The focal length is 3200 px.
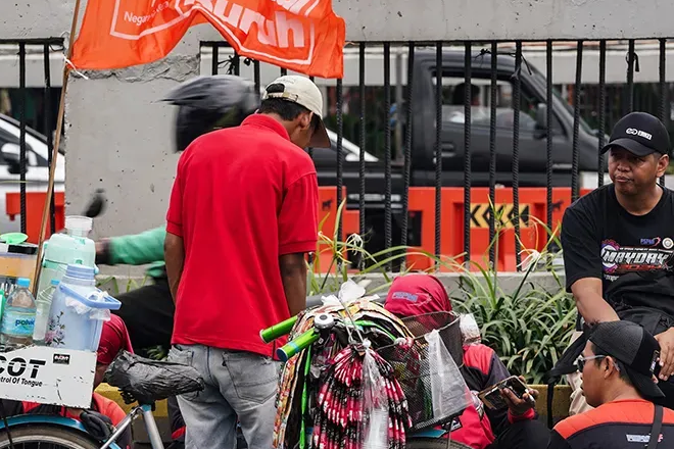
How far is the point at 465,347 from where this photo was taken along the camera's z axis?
1333 centimetres

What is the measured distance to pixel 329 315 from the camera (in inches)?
431

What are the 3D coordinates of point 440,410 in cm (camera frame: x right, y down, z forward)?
(36, 64, 1101)

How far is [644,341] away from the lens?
11.9 metres

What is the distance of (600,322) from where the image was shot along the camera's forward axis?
1257cm

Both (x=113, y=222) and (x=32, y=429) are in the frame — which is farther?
(x=113, y=222)

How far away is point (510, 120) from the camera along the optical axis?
24.6 meters

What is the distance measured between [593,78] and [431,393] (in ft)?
62.4

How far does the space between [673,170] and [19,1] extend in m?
7.50

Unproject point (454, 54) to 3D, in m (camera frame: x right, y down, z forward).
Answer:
(0.66, -0.96, 18.05)

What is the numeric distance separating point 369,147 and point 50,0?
10.4m

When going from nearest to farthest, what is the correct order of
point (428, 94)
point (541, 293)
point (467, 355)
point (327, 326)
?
1. point (327, 326)
2. point (467, 355)
3. point (541, 293)
4. point (428, 94)

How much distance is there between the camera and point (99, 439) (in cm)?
1109

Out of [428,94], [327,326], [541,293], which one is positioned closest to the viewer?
[327,326]

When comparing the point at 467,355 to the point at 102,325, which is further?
the point at 467,355

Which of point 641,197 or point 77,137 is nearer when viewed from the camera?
point 641,197

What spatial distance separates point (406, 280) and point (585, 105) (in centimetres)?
1748

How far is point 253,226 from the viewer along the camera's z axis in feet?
37.7

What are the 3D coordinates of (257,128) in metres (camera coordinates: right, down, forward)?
(-0.29, -0.35, 11.74)

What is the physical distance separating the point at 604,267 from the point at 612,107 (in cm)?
2205

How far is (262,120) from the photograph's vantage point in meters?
11.8

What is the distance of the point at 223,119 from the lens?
1272 cm

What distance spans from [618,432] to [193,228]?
1.72 meters
